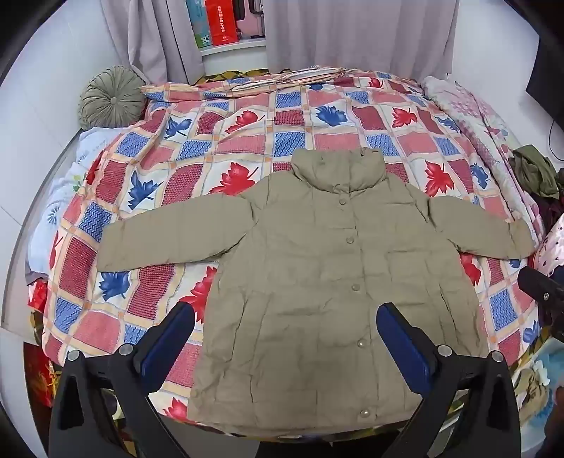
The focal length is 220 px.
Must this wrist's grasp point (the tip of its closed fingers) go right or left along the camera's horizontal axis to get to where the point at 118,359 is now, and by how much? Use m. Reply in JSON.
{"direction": "left", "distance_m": 0.061}

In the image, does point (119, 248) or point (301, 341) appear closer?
point (301, 341)

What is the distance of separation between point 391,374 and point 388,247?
0.830 feet

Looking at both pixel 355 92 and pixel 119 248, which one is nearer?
pixel 119 248

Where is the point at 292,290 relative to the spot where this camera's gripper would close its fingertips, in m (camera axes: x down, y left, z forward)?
(0.052, -0.015, 0.251)

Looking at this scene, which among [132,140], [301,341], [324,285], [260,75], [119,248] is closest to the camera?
[301,341]

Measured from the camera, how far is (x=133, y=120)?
713 mm

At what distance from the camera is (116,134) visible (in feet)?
1.83

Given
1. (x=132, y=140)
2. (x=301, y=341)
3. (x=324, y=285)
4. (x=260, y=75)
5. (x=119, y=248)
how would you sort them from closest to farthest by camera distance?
(x=301, y=341) → (x=324, y=285) → (x=119, y=248) → (x=132, y=140) → (x=260, y=75)

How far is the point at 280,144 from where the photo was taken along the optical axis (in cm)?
60.0

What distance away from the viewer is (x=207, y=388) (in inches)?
11.19

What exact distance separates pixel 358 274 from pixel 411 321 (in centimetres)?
14.0

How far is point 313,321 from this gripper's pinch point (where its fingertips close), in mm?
244

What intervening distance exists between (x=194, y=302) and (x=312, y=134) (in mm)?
573

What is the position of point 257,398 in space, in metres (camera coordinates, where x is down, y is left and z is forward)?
(0.250, 0.042, 0.280)

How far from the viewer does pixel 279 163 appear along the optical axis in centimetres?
58.0

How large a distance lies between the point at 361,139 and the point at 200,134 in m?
0.52

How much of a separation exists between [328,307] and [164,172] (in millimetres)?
580

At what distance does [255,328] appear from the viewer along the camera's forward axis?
0.35m

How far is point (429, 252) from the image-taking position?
15.51 inches

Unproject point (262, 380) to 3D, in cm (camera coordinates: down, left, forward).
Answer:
(22.5, 3.6, 30.0)

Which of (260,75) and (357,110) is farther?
(260,75)

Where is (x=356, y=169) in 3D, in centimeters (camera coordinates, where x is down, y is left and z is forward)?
(-17.2, -17.4, 48.6)

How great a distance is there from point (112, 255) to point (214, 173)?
361mm

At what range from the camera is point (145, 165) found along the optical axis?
22.48 inches

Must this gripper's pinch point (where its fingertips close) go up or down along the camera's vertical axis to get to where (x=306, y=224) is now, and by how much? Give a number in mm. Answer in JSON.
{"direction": "up", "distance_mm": 69}

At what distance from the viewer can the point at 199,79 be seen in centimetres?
90.3
